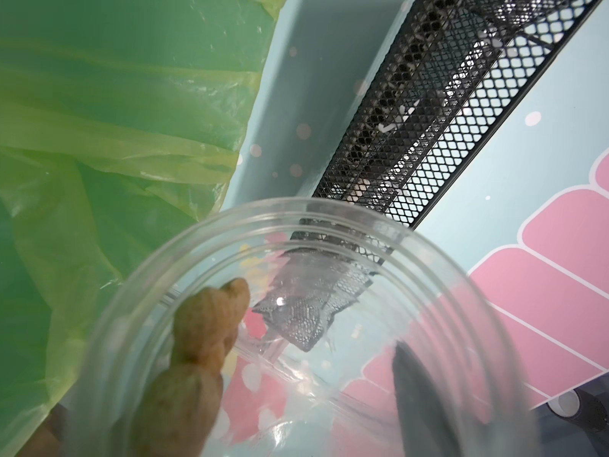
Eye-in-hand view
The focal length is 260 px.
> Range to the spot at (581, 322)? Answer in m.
Around 0.469 meters.
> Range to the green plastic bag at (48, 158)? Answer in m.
Around 0.119 meters.
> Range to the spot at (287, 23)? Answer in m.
Around 0.325 meters.
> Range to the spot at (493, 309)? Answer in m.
Around 0.486 meters.
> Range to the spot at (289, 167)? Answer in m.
Around 0.425 meters.
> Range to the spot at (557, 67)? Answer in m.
Around 0.307 meters.
